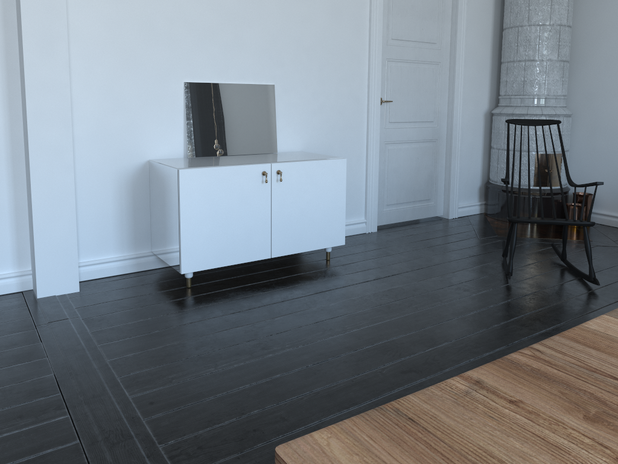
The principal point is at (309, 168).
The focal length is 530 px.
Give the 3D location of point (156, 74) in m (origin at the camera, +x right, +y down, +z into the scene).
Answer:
(-0.98, -0.61, 3.43)

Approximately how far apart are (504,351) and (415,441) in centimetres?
199

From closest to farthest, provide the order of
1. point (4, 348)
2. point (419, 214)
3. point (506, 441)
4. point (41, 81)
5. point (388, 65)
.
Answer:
point (506, 441), point (4, 348), point (41, 81), point (388, 65), point (419, 214)

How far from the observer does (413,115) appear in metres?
4.83

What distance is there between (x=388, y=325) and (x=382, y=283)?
2.12 ft

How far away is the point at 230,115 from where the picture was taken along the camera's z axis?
373 centimetres

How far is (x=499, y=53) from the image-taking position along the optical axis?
534 centimetres

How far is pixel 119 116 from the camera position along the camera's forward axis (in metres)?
3.34

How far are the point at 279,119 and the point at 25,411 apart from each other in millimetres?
2543

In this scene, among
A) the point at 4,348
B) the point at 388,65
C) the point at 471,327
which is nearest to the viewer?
the point at 4,348

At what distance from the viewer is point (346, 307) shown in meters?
2.92

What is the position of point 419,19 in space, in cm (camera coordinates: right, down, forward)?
(99, -133, 475)

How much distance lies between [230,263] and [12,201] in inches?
51.1

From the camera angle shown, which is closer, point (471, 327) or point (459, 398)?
point (459, 398)

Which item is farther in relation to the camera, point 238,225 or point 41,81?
point 238,225

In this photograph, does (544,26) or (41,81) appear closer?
(41,81)

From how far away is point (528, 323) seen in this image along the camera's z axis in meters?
2.73

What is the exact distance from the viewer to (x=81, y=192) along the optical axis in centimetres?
326

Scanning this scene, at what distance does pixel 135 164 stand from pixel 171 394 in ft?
5.72

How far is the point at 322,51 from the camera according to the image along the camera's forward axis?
13.6ft

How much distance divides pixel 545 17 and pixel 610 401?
4683mm

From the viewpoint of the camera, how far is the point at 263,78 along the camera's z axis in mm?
3874

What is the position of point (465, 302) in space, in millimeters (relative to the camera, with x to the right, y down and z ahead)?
(886, 760, 3006)
